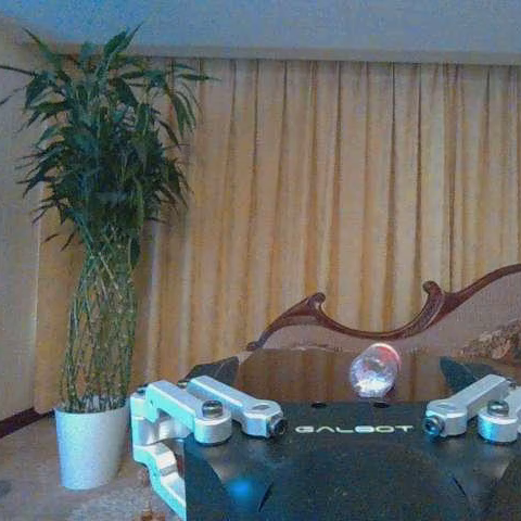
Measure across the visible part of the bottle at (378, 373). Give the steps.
True span ≈ 6.5 cm
Edges: (359, 354), (391, 386)
Apparent span = √((391 - 359)² + (386 - 354)²) = 45 px
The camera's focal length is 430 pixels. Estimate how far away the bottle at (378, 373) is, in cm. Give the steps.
Distance from the camera = focal length · true span / apparent span = 430 · 6.5 / 45 = 62.1 cm
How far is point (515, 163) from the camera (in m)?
2.700
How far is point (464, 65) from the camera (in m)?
2.739
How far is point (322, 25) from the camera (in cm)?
226.4
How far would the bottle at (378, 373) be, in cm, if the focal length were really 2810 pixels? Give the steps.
Distance from the camera = focal length · true span / apparent span = 2810 · 6.5 / 45 = 405.9 cm
